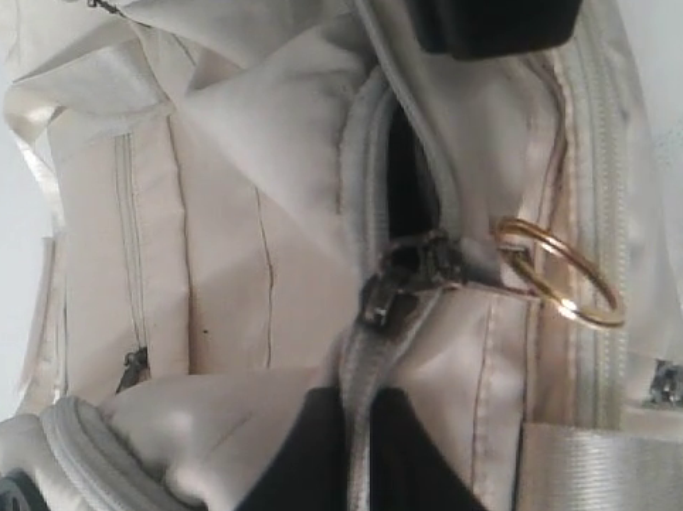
Query: How far into the scene is the spot at x=213, y=285, counting from the camera?
A) 0.362 m
B) 0.919 m
C) 0.577 m
D) 1.463 m
Result: A) 0.362 m
Query: Give me the range from the camera to the spot at x=157, y=286.
A) 0.597 m
B) 0.380 m
Result: B) 0.380 m
Query: Can you tell how far the spot at x=119, y=92 is from the camera?
A) 0.199 m
B) 0.866 m
C) 1.805 m
D) 0.416 m
Result: D) 0.416 m
Query: Distance, the spot at x=123, y=149 to the spot at x=245, y=266?
A) 0.021 m
B) 0.038 m
C) 0.131 m
D) 0.071 m
Result: C) 0.131 m
